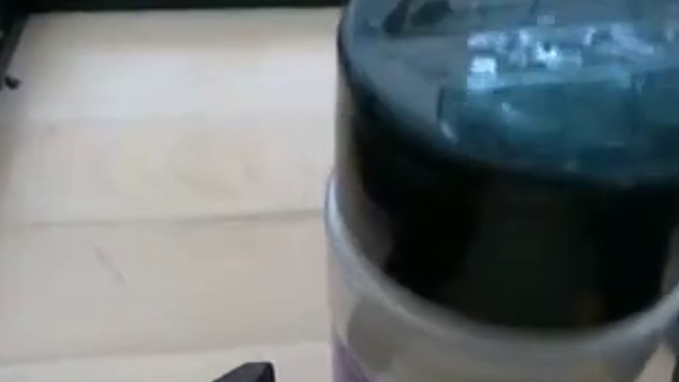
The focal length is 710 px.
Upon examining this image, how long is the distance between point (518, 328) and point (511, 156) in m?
0.021

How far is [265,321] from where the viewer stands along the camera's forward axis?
0.179 metres

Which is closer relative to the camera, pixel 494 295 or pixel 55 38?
pixel 494 295

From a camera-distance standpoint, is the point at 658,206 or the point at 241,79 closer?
the point at 658,206

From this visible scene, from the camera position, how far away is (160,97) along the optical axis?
24.4 cm

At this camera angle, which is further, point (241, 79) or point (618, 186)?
point (241, 79)

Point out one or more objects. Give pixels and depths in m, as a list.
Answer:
- jar (518, 273): 0.069 m

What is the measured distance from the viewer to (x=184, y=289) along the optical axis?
0.185m

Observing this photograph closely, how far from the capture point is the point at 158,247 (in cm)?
19.5

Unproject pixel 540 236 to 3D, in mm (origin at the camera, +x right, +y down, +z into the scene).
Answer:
(19, 4, 66)

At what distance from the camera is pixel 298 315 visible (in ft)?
0.591

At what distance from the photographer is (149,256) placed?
19.3 cm

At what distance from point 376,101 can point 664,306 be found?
0.133 feet

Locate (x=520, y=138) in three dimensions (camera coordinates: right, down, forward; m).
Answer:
(0.017, -0.005, 0.065)

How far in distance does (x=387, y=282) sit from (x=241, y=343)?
0.103 m

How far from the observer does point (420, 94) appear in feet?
0.226

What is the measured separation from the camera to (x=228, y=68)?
0.257m

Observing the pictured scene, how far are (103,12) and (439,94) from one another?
239 mm
